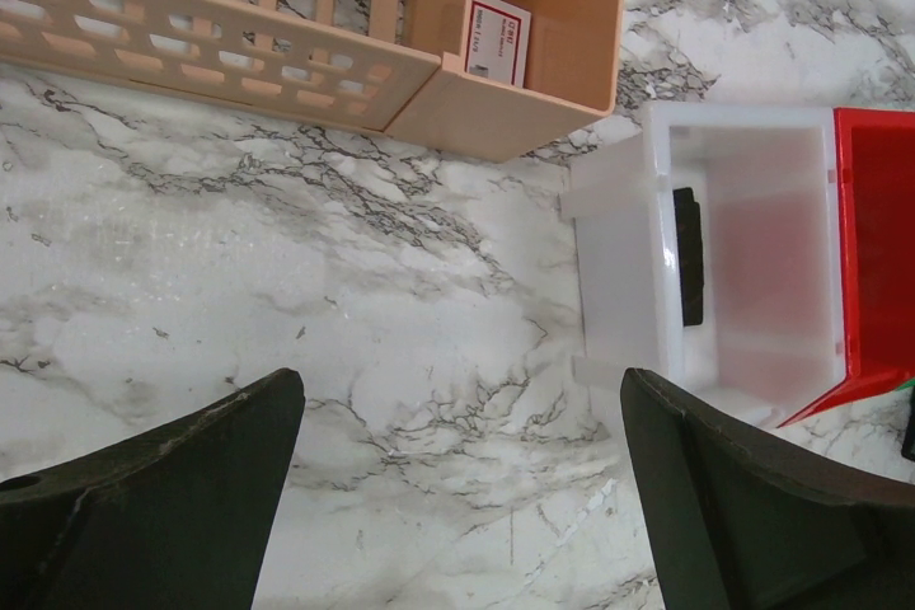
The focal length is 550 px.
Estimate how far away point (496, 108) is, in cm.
21.0
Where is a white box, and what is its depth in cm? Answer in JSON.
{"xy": [756, 361], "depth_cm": 31.9}
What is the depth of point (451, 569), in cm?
28.5
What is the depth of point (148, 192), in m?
0.223
